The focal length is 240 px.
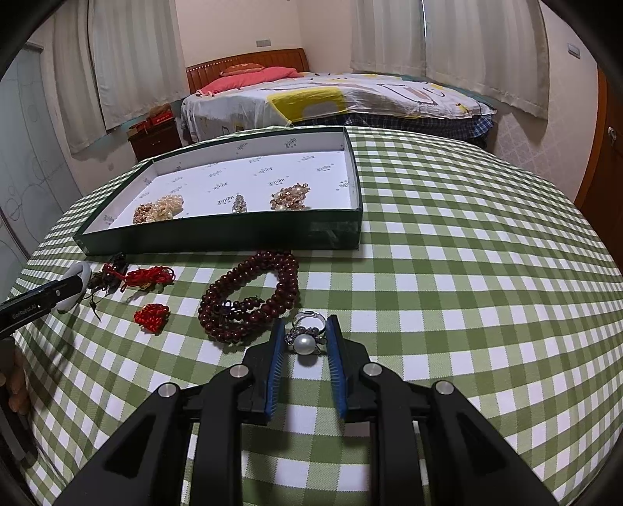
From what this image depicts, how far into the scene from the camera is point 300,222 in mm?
153

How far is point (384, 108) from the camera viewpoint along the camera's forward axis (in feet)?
1.967

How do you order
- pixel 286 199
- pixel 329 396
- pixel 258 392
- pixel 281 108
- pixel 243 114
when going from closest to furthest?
pixel 258 392 < pixel 329 396 < pixel 286 199 < pixel 281 108 < pixel 243 114

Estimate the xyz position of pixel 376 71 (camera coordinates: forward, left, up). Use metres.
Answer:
(1.378, -0.589, 1.578)

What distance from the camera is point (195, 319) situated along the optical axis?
14.1cm

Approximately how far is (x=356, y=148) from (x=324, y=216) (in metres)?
0.224

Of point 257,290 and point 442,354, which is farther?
point 257,290

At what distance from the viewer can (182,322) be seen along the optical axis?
140 mm

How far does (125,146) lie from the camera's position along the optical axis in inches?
65.10

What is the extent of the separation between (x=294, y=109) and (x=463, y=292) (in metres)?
0.555

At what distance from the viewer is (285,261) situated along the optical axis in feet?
0.510

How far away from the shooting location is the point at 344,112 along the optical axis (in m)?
0.545

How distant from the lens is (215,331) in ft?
0.413

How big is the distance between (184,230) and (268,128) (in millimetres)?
400

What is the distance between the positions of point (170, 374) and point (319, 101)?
63.6cm

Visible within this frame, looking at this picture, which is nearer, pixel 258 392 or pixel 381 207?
pixel 258 392

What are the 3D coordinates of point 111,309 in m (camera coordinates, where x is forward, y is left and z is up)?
(0.152, 0.164, -0.036)
